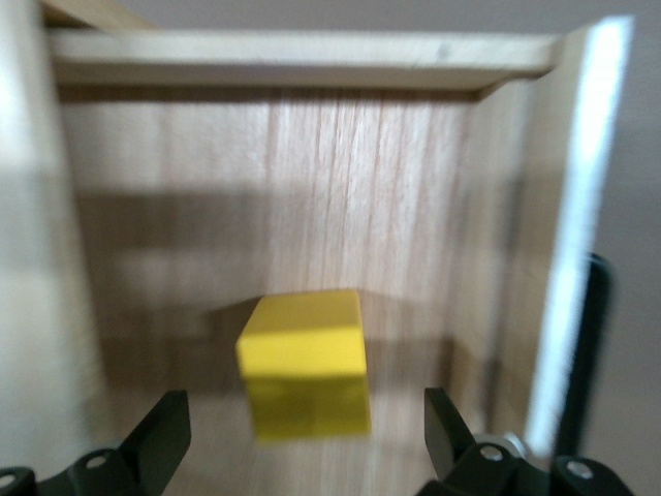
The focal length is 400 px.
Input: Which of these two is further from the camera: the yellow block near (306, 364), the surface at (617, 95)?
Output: surface at (617, 95)
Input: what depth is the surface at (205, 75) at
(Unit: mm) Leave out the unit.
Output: 148
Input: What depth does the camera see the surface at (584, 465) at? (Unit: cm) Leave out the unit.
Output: 10
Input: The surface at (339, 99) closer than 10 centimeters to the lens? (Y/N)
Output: N
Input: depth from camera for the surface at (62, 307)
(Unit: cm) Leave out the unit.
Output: 12
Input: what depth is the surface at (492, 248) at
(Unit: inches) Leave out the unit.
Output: 6
